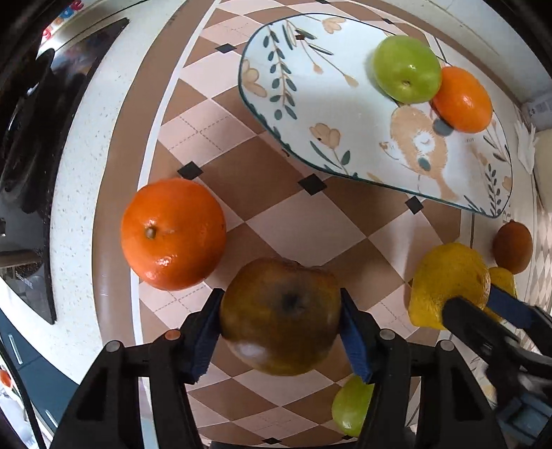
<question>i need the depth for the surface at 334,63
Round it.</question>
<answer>14 cm.</answer>
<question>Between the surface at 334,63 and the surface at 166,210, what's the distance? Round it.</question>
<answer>16 cm.</answer>
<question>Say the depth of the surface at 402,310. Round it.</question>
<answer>14 cm.</answer>
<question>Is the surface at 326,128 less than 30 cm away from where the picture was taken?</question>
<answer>Yes.</answer>
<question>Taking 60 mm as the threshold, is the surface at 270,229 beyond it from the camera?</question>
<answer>Yes.</answer>
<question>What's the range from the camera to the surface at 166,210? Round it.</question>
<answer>9 cm.</answer>
